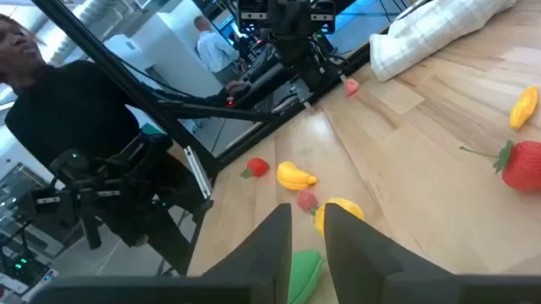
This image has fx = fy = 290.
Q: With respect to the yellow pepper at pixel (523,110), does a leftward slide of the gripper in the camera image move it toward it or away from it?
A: away from it
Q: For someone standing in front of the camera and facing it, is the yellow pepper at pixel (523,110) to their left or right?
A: left
